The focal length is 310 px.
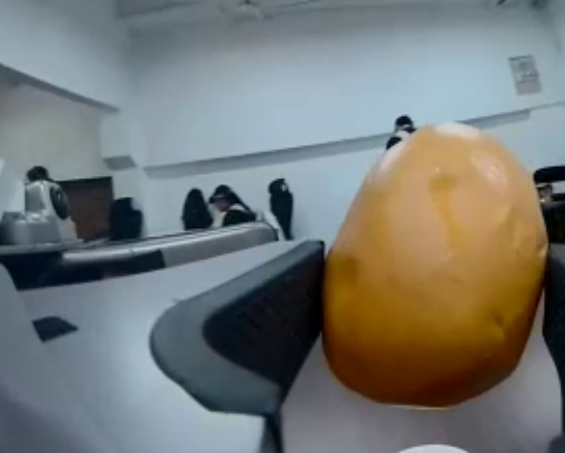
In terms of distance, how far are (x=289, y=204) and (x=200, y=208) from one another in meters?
1.145

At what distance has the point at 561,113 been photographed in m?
3.150

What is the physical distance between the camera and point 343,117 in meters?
3.864

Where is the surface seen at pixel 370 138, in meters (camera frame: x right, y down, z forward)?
(1.068, -1.081, 3.871)

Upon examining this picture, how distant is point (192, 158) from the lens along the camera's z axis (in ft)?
14.162

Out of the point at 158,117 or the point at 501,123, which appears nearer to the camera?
the point at 501,123

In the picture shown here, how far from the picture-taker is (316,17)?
12.119 feet

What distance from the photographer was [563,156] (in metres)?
3.277

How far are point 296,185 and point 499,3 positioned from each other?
12.820 feet

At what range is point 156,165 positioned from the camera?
14.465ft

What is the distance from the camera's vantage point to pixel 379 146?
388.5 centimetres

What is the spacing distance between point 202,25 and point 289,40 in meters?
1.265

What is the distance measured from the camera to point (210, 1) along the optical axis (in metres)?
3.653

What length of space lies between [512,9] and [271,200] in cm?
440.1

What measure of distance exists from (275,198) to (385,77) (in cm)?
204.3

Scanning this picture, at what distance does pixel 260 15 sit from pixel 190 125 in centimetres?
166.6

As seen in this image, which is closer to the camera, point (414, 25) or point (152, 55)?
point (414, 25)

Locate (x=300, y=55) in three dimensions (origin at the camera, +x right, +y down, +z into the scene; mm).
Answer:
(94, -2157, 3834)

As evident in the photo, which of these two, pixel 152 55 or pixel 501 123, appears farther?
pixel 152 55

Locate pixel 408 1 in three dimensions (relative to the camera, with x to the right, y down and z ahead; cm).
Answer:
(148.3, -297.9, 330.2)

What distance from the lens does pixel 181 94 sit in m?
4.214
